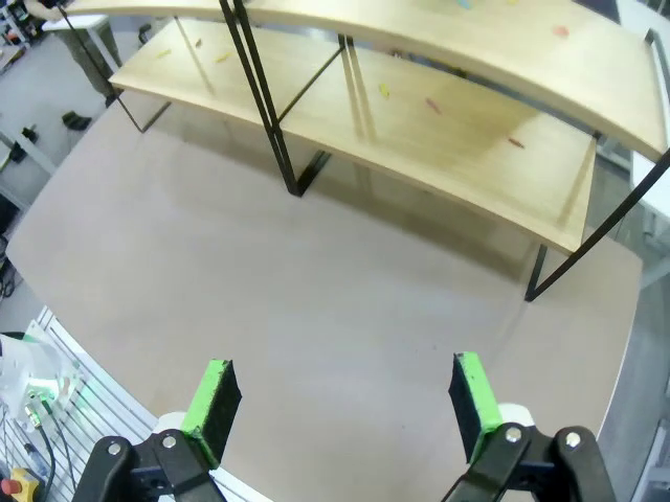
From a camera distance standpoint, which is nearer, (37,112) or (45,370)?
(45,370)

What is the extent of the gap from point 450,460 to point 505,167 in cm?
37.8

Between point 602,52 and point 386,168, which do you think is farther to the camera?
point 386,168

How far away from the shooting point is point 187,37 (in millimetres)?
586

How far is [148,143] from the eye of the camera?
0.699m

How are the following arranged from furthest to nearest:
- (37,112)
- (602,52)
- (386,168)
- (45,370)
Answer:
(37,112) → (45,370) → (386,168) → (602,52)

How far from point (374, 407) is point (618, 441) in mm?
1349

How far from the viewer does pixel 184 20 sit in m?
0.616

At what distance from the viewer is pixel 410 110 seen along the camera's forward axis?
45.3 centimetres

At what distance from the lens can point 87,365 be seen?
67.5 centimetres

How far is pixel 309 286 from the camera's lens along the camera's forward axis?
548 mm

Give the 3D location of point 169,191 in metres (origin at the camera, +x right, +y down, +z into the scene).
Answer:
(-0.304, -0.125, 0.642)

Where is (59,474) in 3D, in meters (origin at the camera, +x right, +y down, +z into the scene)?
(-0.611, 0.477, 0.574)

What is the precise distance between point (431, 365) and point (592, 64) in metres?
0.408

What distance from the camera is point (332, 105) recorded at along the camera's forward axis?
0.468 meters

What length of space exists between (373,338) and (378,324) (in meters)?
0.020

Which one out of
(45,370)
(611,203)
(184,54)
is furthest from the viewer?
(611,203)

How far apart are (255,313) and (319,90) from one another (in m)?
0.329

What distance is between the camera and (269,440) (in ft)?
1.533

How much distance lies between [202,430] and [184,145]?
2.284 feet

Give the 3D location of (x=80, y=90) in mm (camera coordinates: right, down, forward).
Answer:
(-1906, -1268, 2167)

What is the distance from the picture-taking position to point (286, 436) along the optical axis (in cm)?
46.8

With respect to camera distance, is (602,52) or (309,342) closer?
(602,52)
